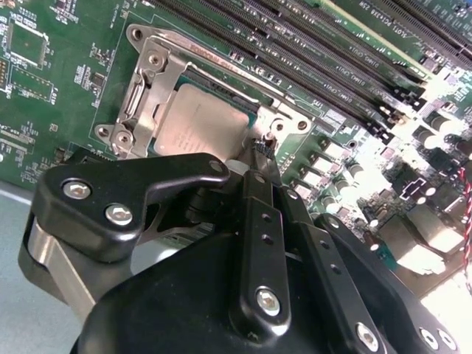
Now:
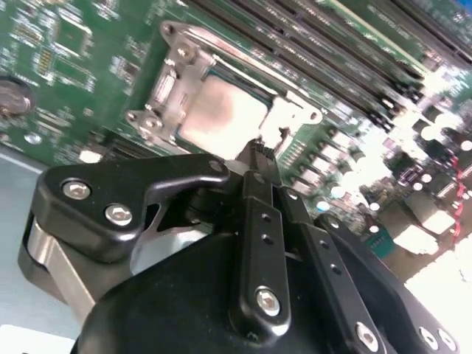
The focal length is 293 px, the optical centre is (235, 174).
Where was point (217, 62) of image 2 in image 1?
[191, 68]
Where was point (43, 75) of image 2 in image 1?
[1, 88]
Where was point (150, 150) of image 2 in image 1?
hidden
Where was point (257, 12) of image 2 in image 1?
[234, 12]
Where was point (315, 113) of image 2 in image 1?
[304, 122]
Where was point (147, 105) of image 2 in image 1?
[117, 119]
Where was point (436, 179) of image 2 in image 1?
[440, 191]
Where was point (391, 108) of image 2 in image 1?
[389, 115]
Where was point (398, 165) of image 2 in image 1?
[399, 177]
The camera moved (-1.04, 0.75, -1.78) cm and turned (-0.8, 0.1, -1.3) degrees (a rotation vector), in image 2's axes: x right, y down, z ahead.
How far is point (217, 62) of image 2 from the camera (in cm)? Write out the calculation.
Match in image 1: (191, 68)
Lens distortion: small
Without the rotation = (191, 68) rotated by (0.8, -0.1, 1.3) degrees = (193, 62)
Disparity in x = 193 - 217 = -24 px
Pixels from centre = 193 - 235 = -42 px
Depth = (focal length * move right - pixels from centre * move ahead) / disparity = (293 * (-1.04) - (-42) * (-1.78)) / (-24) = (-304.72 - 74.76) / (-24) = -379.48 / (-24) = 15.8 cm
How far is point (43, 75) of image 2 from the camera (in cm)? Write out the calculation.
Match in image 1: (1, 88)
Lens distortion: small
Without the rotation = (1, 88) rotated by (0.8, -0.1, 1.3) degrees = (1, 78)
Disparity in x = 1 - 43 = -42 px
Pixels from centre = 1 - 235 = -234 px
Depth = (focal length * move right - pixels from centre * move ahead) / disparity = (293 * (-1.04) - (-234) * (-1.78)) / (-42) = (-304.72 - 416.52) / (-42) = -721.24 / (-42) = 17.2 cm
